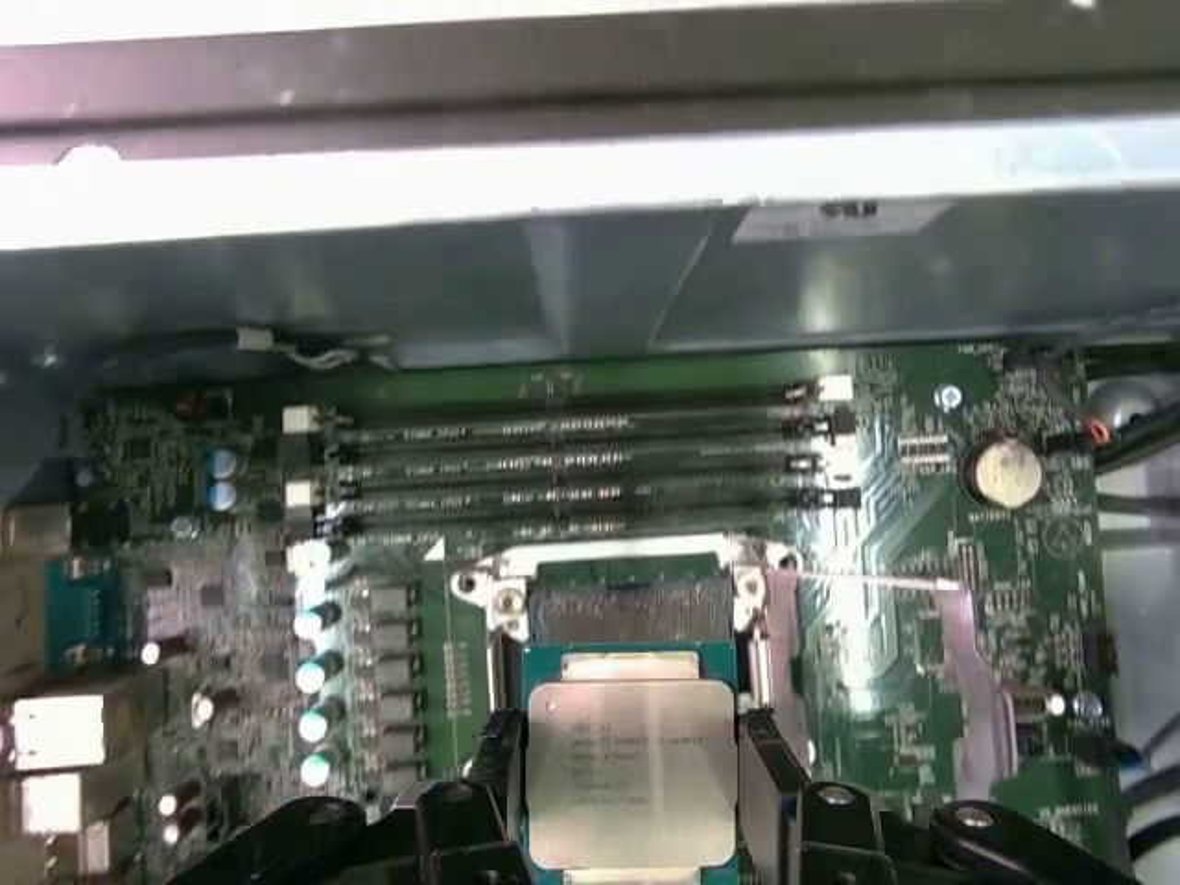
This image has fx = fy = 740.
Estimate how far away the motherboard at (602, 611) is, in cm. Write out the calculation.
True size ≈ 30.6 cm
Edge pixels: (47, 627), (1101, 597)
Size in pixels = sqrt((1101 - 47)^2 + (627 - 597)^2) = 1054 px
Depth = focal length * true size / size in pixels = 740 * 30.6 / 1054 = 21.5 cm
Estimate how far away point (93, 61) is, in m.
0.066
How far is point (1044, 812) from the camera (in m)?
0.216
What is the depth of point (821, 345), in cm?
21.5
